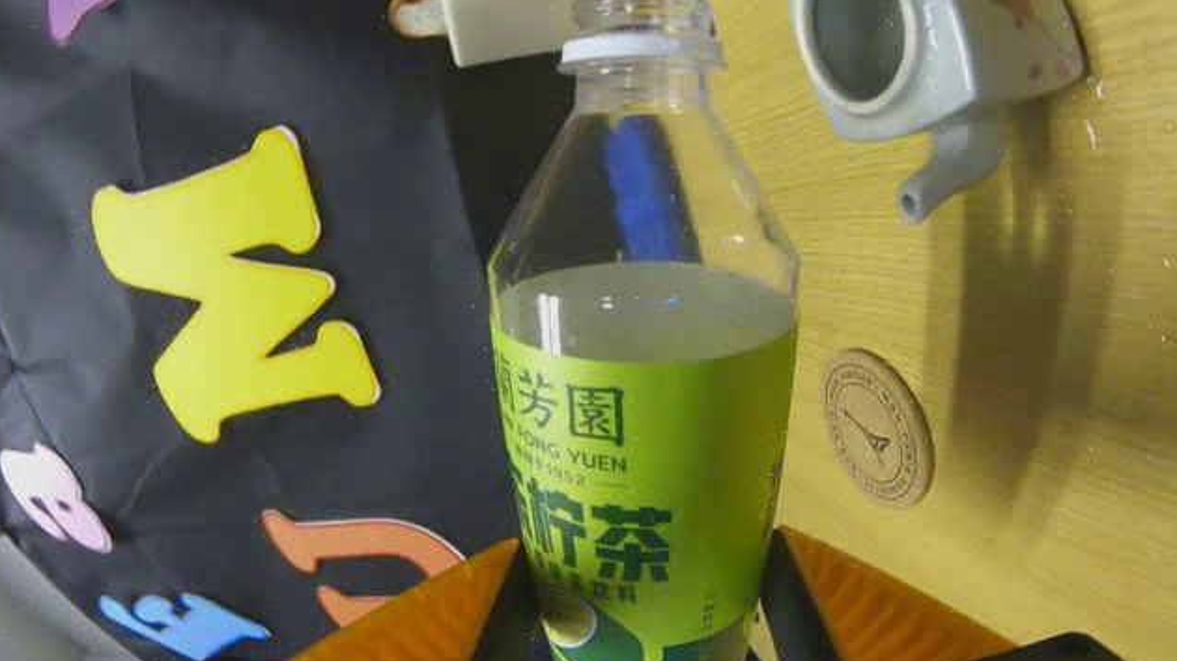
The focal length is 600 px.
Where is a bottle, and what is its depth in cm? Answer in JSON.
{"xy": [643, 359], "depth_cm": 9.2}
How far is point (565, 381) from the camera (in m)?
0.095
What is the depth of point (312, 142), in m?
0.567
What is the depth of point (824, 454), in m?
0.366
